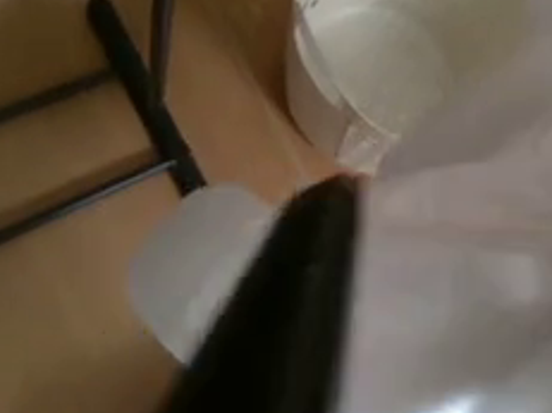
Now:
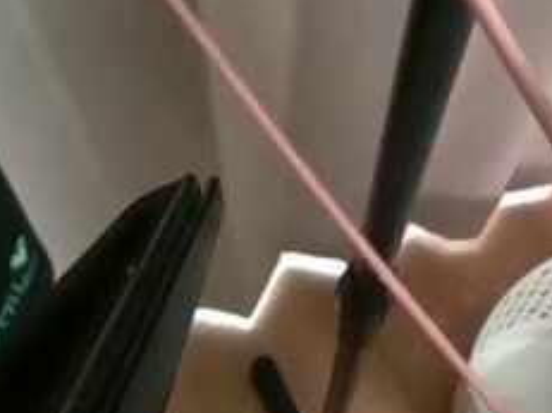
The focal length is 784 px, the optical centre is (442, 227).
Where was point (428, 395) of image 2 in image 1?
[264, 49]
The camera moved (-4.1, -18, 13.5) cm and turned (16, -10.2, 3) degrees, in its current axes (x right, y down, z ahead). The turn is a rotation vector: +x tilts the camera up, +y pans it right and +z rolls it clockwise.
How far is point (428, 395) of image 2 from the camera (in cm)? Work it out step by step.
In image 1: (264, 49)
Lens distortion: small
With the camera's turn undone = (264, 49) rotated by (-16, 10.2, -3) degrees = (407, 278)
Disparity in y = 278 - 395 = -117 px
Pixels from centre = 278 - 227 = 51 px
Depth = (focal length * move down - pixels from centre * move ahead) / disparity = (784 * (-18) - 51 * 13.5) / (-117) = (-14112 - 688.5) / (-117) = -14800.5 / (-117) = 126.5 cm
